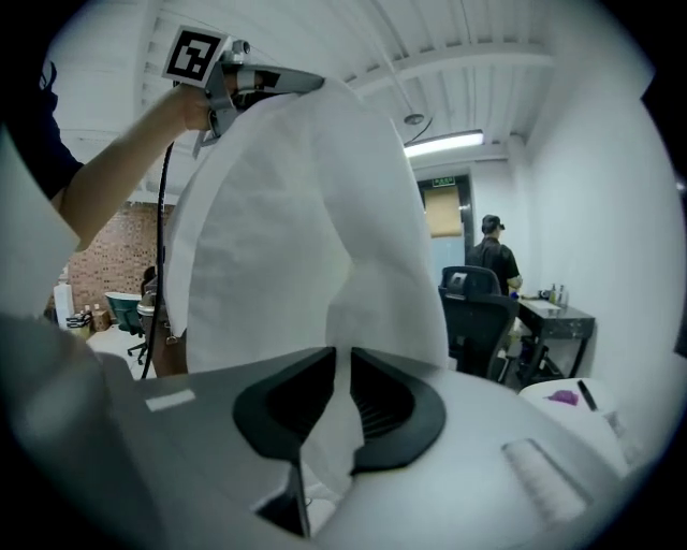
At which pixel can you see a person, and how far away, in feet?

(494, 255), 4 ft

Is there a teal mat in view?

Nope.

